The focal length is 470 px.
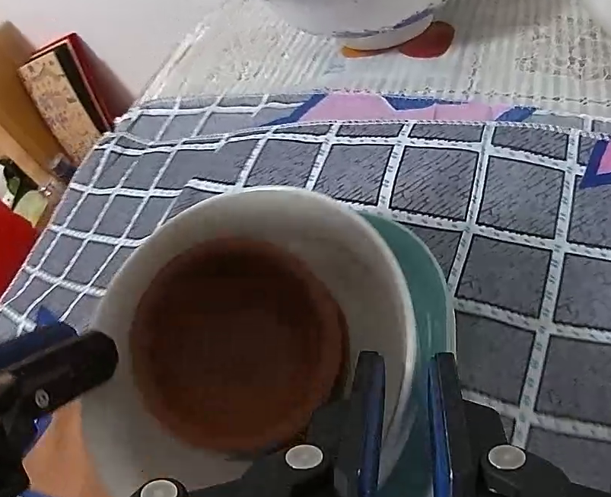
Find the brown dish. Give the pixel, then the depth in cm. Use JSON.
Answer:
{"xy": [240, 339], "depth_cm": 14.8}

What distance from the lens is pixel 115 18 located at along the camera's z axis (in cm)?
54.8

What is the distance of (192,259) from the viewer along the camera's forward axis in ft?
0.525

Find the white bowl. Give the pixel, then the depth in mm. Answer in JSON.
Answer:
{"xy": [247, 224], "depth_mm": 163}

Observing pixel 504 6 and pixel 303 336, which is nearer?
pixel 303 336

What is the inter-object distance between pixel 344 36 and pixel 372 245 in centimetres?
19.4

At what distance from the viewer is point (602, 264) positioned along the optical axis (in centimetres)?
17.0

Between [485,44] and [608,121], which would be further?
[485,44]

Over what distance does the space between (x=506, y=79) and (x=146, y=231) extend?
0.234m

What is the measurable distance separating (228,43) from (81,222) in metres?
0.197

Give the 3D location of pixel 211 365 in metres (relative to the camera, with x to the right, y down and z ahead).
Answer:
(-0.031, 0.037, 0.145)

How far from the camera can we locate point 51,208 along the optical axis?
718mm

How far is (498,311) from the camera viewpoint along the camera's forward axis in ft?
0.585

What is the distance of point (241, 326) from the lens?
15.0 centimetres

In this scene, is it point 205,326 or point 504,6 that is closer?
point 205,326

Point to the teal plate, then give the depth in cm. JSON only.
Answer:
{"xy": [432, 291], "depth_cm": 15.0}

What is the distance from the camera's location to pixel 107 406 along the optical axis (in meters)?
0.152

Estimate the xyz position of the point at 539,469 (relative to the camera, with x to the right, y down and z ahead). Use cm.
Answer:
(3.8, 3.8, 6.6)

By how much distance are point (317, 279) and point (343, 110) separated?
0.145 m

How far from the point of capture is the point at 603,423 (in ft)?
0.455
